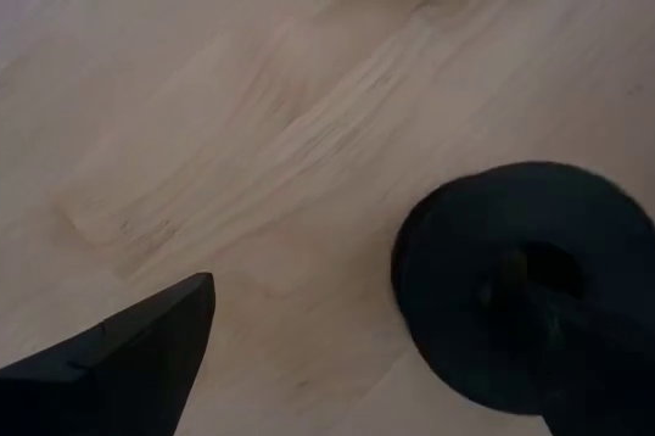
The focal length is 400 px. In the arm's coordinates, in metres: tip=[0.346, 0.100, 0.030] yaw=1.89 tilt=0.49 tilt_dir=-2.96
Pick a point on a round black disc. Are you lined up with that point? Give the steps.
Round black disc: pixel (544, 211)
Where the gripper would land: (336, 287)
Gap right in the picture ≈ 0.054 m
Gap up in the picture ≈ 0.022 m
Picture right, in the arm's axes = (cos(yaw), sin(yaw)) = (cos(1.89), sin(1.89)) = (-0.314, 0.949)
Picture up, in the arm's axes = (-sin(yaw), cos(yaw)) = (-0.949, -0.314)
Move = gap right × picture right + gap up × picture up = 0.054 × (-0.314, 0.949) + 0.022 × (-0.949, -0.314) = (-0.038, 0.044) m
Goal = tip + move = (0.346, 0.100) + (-0.038, 0.044) = (0.308, 0.144) m
Length of the move = √((-0.038)² + 0.044²) = 0.058 m
Lined up (within 0.02 m)? 0.058 ≥ 0.02, so no
